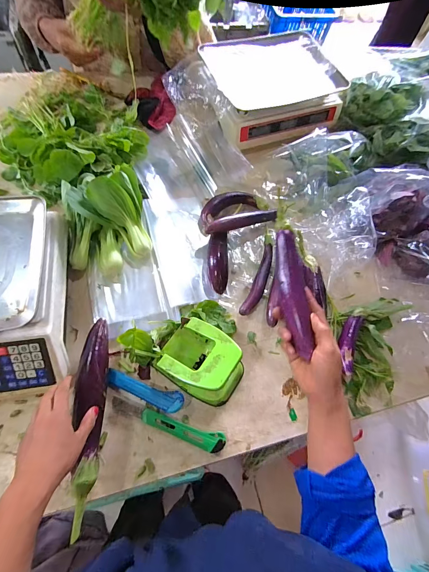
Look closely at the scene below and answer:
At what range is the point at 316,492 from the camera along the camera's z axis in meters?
0.360

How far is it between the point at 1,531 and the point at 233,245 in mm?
540

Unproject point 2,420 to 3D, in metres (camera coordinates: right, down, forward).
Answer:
(-0.332, 0.211, 0.449)

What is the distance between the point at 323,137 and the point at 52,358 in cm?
69.6

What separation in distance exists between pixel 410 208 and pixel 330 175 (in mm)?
185

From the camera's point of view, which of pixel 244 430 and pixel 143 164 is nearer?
pixel 244 430

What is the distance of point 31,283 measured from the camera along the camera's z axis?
43.6 cm

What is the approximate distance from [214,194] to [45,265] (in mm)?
383

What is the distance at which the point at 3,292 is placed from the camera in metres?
0.431

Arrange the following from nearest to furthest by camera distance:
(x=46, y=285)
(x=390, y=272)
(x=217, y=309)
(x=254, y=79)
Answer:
(x=46, y=285) < (x=217, y=309) < (x=390, y=272) < (x=254, y=79)

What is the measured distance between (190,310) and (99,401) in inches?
8.46

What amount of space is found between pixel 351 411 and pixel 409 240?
38.9cm

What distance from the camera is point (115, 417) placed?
0.470m

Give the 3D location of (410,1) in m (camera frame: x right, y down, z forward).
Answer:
(0.954, -1.387, 1.400)

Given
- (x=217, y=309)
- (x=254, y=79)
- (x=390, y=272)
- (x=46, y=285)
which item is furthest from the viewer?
(x=254, y=79)

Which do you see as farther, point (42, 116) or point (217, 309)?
point (42, 116)

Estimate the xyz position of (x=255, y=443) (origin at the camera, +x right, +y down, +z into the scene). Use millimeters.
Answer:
(71, 272, 495)

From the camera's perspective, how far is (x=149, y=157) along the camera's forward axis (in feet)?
2.287

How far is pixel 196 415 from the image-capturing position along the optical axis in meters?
0.495

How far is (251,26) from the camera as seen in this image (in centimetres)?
192.4

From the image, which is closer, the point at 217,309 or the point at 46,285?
the point at 46,285

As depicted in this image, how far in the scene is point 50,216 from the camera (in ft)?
1.681

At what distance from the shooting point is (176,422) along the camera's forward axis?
481 millimetres
